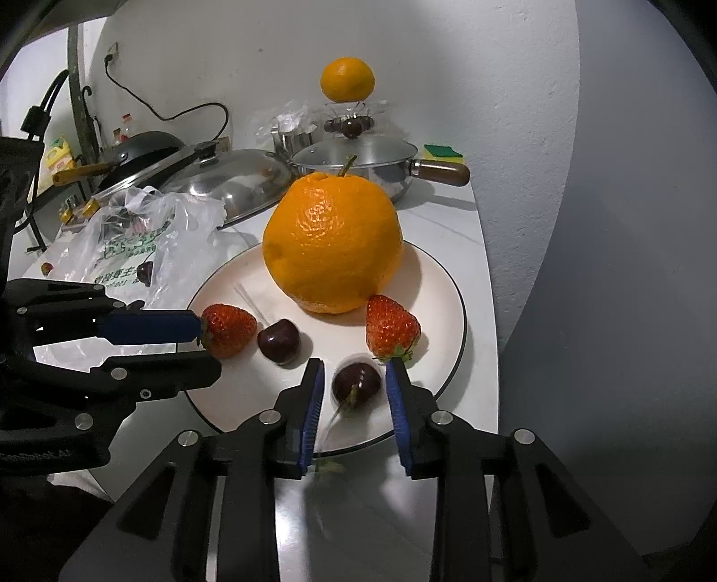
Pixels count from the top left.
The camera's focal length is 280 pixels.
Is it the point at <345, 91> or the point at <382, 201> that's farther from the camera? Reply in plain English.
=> I'd go with the point at <345, 91>.
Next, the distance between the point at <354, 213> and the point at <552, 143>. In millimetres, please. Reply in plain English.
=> Estimated: 575 mm.
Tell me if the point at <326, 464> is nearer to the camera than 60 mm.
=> no
